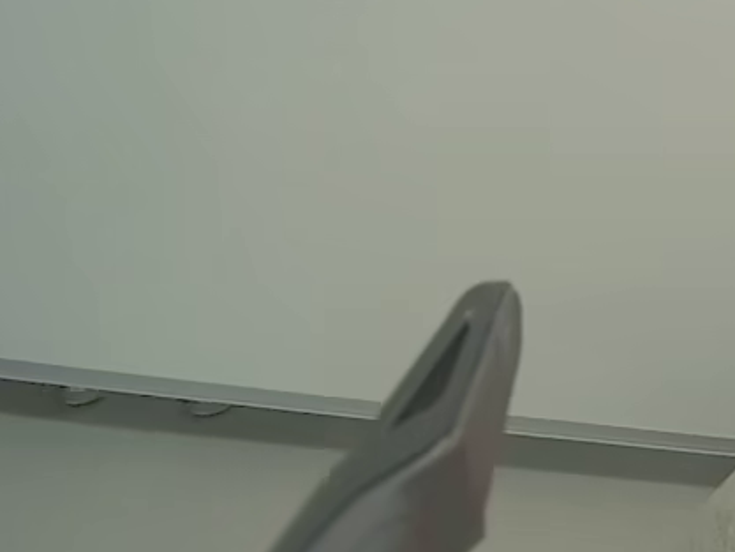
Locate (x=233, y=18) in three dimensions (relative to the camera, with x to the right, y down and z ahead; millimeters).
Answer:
(-78, -158, 575)

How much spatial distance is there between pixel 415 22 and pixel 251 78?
0.374 ft

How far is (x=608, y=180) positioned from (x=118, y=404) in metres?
0.49

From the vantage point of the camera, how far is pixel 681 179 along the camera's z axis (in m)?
0.55

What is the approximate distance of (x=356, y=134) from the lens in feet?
1.96

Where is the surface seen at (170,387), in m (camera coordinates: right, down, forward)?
(-0.145, 0.086, 0.764)

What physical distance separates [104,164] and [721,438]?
0.49 meters

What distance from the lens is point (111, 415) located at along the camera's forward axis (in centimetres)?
84.3

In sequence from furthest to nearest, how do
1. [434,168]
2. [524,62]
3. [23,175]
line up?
[23,175] > [434,168] > [524,62]

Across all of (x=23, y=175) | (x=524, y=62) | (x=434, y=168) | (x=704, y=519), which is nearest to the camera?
(x=704, y=519)

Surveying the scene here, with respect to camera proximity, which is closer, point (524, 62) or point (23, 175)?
point (524, 62)

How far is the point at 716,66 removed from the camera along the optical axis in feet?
1.64

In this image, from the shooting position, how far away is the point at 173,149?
0.64 metres

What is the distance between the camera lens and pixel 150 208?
0.67 m

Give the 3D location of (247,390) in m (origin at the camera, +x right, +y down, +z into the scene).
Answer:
(-0.087, 0.090, 0.746)

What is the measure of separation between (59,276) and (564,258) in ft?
1.21

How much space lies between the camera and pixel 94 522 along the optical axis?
0.75 meters

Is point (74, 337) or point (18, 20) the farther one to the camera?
point (74, 337)

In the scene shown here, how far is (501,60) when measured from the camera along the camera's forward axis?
0.54m

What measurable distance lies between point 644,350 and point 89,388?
19.23 inches

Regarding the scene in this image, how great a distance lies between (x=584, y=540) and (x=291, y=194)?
348 mm

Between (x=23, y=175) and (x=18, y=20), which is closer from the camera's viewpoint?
(x=18, y=20)

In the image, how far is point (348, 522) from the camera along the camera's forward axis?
0.264 ft
